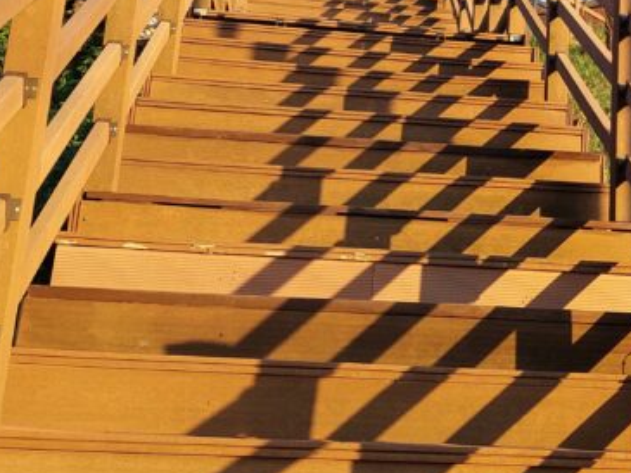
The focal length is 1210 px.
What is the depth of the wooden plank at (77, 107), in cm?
326.0
